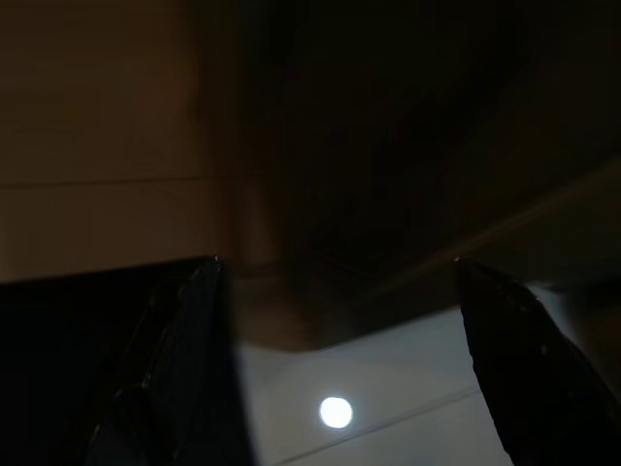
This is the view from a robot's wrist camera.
Input: delta depth the spot at column 69, row 62 vs the spot at column 232, row 358? Answer in mm.
Output: That's about 142 millimeters.
Input: Could you check which is nearer to the camera, the spot at column 124, row 361 or the spot at column 237, row 308?
Output: The closer one is the spot at column 124, row 361.
Input: what's the real distance the spot at column 69, row 62 to the spot at column 204, row 233
Answer in mm.
Output: Straight line: 501 millimeters.
Input: Check whether the distance from the camera to the spot at column 93, row 137 exceeds 2000 millimeters. Reply YES or NO.
Output: NO
